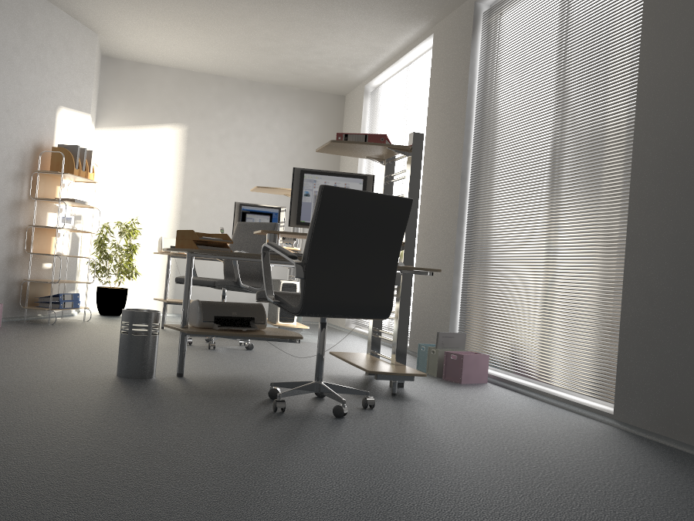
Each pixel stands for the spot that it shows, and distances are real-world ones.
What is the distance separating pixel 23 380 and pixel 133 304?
4.83 metres

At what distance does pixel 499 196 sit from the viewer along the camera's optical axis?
16.3 feet

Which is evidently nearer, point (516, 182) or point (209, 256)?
point (209, 256)

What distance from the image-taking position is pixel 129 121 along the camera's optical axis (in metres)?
8.15

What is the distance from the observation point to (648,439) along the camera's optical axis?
3204mm

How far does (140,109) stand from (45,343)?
4.10 metres

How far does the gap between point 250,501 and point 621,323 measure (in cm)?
234

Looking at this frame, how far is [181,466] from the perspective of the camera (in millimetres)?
2203

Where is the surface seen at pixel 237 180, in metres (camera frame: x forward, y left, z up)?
(8.53, 1.36, 0.99)

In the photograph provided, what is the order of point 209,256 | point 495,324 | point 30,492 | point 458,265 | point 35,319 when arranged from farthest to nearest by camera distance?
1. point 35,319
2. point 458,265
3. point 495,324
4. point 209,256
5. point 30,492

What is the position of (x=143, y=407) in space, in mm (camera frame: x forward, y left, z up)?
(3048, 901, -651)

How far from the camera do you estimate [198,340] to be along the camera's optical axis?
590 cm

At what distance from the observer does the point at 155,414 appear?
2928mm

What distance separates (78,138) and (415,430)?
18.0 ft

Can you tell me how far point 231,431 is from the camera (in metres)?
2.73

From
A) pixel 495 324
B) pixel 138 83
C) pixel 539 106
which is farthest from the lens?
pixel 138 83

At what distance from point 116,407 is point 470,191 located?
3351mm

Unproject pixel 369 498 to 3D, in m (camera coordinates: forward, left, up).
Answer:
(2.03, -0.07, -0.71)

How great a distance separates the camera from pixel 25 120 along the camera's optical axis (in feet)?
20.5

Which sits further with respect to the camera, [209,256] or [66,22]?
[66,22]

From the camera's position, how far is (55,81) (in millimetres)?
6639

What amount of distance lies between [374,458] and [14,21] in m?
5.40

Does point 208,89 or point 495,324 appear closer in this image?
point 495,324
